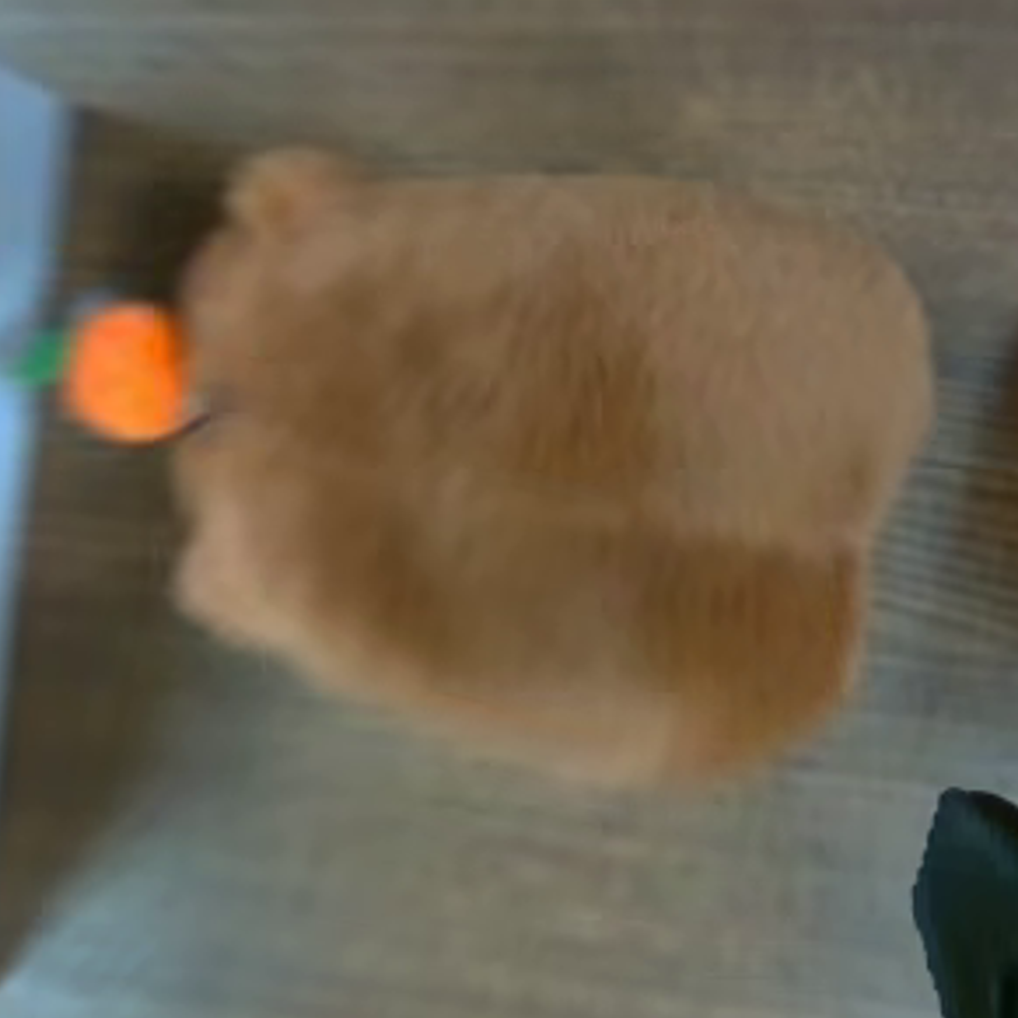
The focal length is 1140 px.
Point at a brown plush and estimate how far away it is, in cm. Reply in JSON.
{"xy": [568, 379], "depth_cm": 13.1}
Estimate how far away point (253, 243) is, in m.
0.16
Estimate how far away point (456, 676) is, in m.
0.14
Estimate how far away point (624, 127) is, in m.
0.21
